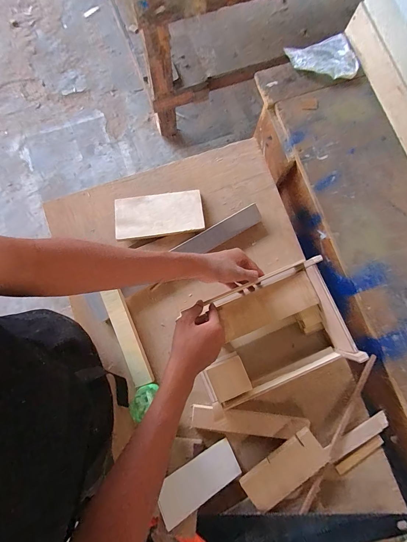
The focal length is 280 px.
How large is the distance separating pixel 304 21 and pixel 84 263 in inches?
79.01

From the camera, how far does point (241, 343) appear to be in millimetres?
594

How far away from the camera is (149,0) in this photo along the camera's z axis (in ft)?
2.83

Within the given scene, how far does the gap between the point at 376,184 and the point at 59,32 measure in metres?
1.93

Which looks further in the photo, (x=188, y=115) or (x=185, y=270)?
(x=188, y=115)

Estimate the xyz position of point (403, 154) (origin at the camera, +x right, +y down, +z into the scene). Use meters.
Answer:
(0.462, -0.268, 0.650)

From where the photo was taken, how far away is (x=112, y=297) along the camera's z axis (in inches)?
22.84

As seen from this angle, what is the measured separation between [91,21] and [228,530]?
2319 millimetres

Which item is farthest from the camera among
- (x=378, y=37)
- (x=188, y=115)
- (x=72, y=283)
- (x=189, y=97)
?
(x=188, y=115)

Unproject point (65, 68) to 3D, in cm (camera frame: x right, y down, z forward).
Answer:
(-76.6, -112.5, 156.4)

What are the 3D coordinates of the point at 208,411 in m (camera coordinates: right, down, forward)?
(0.010, 0.289, 0.577)

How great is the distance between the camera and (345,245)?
624 mm

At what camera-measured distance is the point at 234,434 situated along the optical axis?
572mm

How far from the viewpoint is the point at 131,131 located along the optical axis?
1.51 metres

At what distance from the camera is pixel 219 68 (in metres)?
1.61

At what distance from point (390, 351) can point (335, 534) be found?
1.173 feet

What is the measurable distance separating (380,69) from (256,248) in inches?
19.92

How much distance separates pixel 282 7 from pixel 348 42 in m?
1.27

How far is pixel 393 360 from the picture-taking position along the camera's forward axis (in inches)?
23.00

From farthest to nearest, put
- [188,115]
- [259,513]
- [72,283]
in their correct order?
1. [188,115]
2. [259,513]
3. [72,283]

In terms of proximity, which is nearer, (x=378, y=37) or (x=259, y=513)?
(x=259, y=513)

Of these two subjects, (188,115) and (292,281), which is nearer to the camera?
(292,281)

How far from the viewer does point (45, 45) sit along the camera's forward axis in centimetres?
158.7
